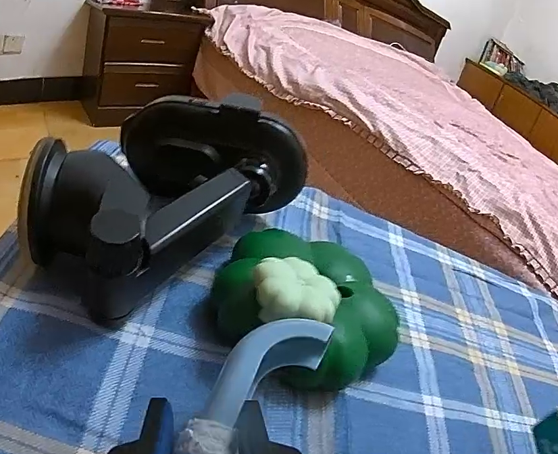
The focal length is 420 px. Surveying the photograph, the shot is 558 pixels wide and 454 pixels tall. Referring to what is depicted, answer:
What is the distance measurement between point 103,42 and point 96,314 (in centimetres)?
154.4

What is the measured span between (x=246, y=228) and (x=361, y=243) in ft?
0.28

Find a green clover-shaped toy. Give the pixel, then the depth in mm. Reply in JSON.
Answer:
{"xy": [363, 325], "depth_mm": 187}

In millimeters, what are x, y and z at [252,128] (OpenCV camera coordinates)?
(-14, -57, 235)

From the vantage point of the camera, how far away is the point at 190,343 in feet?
0.57

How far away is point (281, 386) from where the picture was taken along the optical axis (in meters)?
0.17

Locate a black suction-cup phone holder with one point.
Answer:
(148,203)

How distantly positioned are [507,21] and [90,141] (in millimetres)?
3632

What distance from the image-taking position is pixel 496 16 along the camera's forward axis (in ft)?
9.74

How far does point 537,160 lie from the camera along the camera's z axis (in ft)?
5.30

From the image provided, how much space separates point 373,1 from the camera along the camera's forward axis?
2272mm

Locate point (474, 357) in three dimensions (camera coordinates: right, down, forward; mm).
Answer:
(129, 76, 238)

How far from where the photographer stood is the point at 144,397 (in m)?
0.14

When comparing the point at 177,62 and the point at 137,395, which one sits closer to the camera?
the point at 137,395

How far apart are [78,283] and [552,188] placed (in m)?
1.51

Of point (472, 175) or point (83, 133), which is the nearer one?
point (472, 175)

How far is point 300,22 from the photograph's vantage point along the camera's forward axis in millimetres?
1788

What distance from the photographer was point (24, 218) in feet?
0.49

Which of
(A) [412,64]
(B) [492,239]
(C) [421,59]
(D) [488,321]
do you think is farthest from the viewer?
(C) [421,59]
